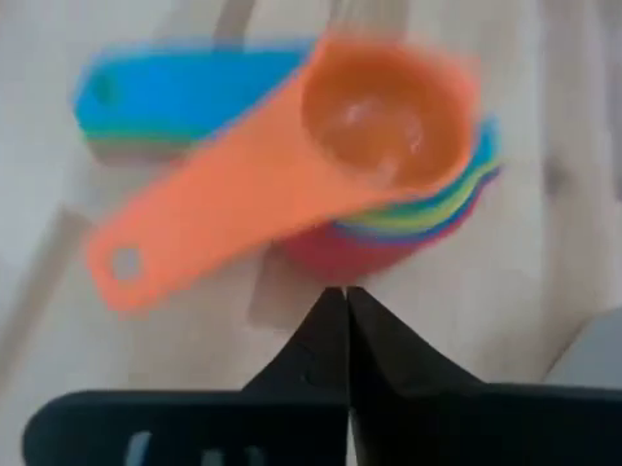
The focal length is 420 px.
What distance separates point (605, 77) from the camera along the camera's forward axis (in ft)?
0.926

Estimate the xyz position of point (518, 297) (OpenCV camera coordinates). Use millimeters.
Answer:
(100, 31, 202)

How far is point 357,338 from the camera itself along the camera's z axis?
80 mm

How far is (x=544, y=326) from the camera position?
0.198 metres

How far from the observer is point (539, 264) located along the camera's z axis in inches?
8.35

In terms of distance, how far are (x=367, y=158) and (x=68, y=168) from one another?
0.456 feet

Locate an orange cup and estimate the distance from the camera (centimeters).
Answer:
(379, 114), 15.6 centimeters

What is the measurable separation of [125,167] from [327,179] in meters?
0.116

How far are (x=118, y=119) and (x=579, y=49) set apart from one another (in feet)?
0.992

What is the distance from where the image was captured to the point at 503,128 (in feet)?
0.810

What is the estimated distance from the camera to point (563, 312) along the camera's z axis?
0.203 metres

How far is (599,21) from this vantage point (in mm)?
306

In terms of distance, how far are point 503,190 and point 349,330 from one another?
0.587 feet

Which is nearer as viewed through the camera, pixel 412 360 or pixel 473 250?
pixel 412 360

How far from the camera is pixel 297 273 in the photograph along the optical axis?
189mm

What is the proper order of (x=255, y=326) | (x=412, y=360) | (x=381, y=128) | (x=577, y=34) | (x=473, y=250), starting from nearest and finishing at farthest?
(x=412, y=360) < (x=381, y=128) < (x=255, y=326) < (x=473, y=250) < (x=577, y=34)

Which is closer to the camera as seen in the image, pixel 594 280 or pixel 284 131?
pixel 284 131

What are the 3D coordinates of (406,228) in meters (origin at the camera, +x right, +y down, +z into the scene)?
(0.031, -0.001, 0.138)
